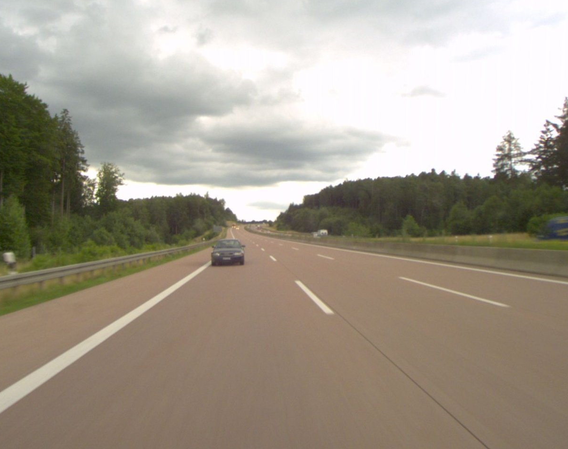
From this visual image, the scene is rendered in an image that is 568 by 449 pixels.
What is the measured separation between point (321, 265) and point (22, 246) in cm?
5214

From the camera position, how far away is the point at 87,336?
23.3 ft

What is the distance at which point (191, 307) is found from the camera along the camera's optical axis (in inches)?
397

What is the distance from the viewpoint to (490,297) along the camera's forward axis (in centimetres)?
1079

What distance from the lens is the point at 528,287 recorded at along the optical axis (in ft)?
40.6

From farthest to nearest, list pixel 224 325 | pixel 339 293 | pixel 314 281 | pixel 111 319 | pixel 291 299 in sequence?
pixel 314 281, pixel 339 293, pixel 291 299, pixel 111 319, pixel 224 325

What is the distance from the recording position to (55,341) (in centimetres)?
689

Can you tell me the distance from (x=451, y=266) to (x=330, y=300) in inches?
421

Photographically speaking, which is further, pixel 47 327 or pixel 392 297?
pixel 392 297

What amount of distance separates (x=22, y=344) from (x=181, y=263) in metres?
19.2

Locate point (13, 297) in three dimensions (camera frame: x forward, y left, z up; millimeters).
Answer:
(10070, 6674, -1806)

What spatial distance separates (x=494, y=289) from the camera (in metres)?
12.0

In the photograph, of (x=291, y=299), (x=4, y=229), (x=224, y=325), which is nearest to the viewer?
(x=224, y=325)

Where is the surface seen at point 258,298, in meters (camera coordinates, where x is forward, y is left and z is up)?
(11.39, 0.73, -1.98)

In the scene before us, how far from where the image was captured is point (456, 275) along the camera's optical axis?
15.8 meters

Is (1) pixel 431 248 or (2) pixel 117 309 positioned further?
(1) pixel 431 248

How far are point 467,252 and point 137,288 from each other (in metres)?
14.6

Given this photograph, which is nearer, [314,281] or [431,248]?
[314,281]

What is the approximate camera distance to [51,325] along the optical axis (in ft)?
26.8

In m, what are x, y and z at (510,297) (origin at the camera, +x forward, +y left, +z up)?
(10.61, -5.34, -1.76)

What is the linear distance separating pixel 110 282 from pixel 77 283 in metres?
1.73

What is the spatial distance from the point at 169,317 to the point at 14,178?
3057 inches

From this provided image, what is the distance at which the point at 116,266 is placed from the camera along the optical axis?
59.3 feet
